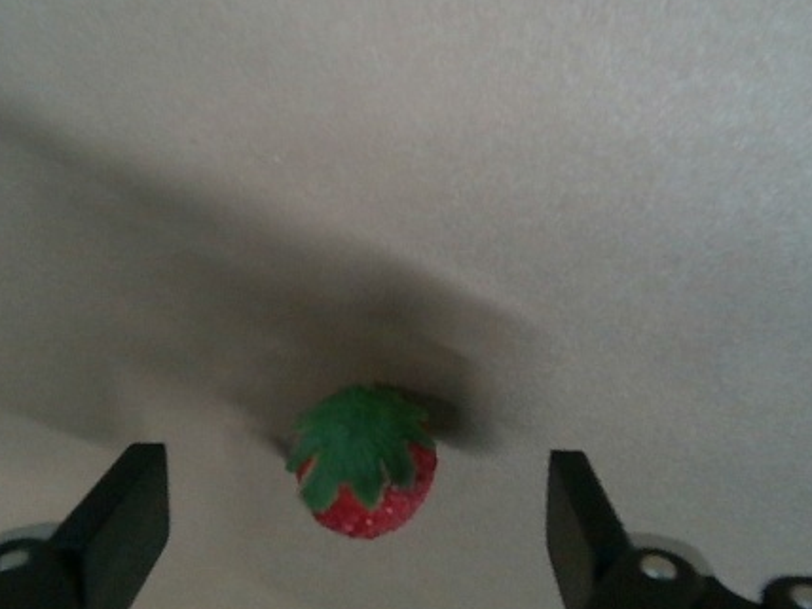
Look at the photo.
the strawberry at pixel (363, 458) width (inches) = 1.1
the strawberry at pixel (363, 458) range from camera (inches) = 5.8
